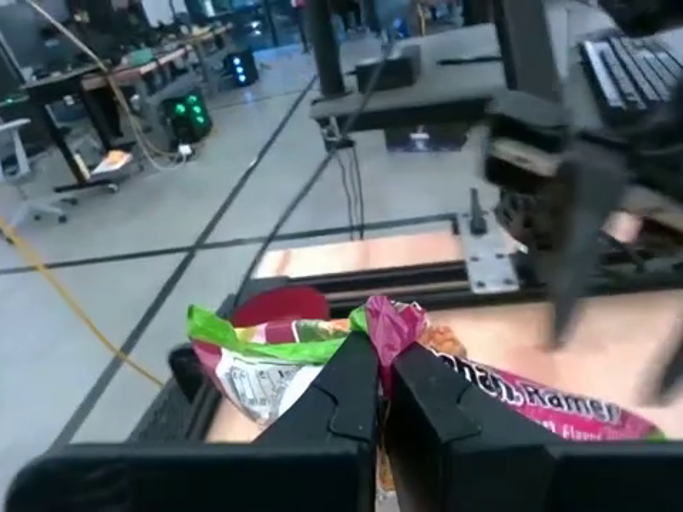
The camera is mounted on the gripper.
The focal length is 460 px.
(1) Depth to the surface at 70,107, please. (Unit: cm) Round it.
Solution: 396 cm
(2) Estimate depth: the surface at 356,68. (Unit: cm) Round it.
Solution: 87 cm
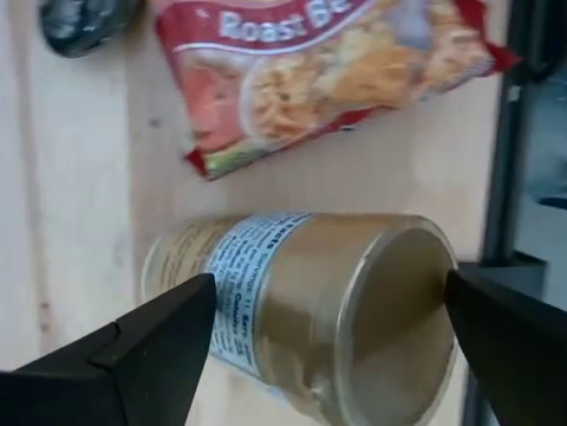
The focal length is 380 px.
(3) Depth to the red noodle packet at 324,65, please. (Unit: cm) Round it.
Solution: 15 cm
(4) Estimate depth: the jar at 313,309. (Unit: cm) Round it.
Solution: 9 cm
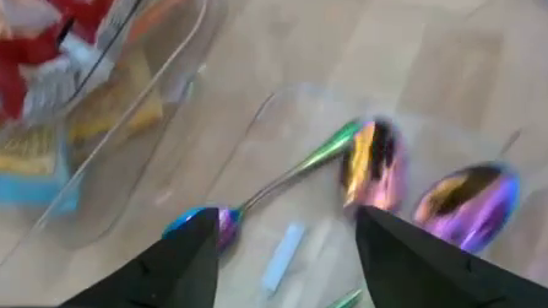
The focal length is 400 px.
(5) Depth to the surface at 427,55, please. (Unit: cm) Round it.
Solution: 27 cm
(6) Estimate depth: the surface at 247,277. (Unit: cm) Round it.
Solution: 21 cm
